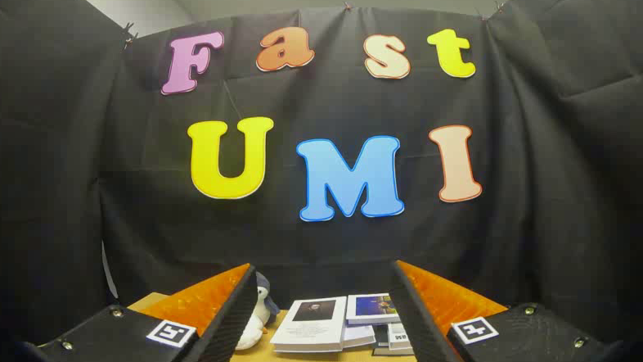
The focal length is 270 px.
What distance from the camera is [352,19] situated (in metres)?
1.023

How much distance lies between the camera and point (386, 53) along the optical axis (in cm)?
98.2

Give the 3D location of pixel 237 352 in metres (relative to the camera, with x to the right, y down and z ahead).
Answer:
(-0.212, 0.509, 0.528)

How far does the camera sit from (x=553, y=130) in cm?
67.9

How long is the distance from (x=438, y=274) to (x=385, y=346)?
0.456 meters

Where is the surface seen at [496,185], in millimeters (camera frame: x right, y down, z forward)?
(661, 32, 867)

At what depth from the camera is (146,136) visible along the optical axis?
0.944 metres

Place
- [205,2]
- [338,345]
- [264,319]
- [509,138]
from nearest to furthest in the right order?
[338,345] → [264,319] → [509,138] → [205,2]

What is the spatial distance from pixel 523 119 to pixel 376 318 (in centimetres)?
94.9

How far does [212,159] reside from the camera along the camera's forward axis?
37.04 inches

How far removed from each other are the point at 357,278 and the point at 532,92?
1.069 m

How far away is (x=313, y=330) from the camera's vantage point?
0.557 meters

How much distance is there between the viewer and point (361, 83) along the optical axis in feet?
3.177

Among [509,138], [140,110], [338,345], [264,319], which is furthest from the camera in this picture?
[140,110]

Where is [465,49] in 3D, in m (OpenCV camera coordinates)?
(0.663, -0.677, 0.962)

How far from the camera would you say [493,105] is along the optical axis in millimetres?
902

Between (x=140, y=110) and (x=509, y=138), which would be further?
(x=140, y=110)

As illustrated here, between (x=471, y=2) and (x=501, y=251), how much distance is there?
2760mm

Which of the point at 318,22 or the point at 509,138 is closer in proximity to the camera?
the point at 509,138

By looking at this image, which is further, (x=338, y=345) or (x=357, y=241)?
(x=357, y=241)

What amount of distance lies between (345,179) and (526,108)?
790mm

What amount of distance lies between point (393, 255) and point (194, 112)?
3.246ft

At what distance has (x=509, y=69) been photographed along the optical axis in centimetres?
86.2
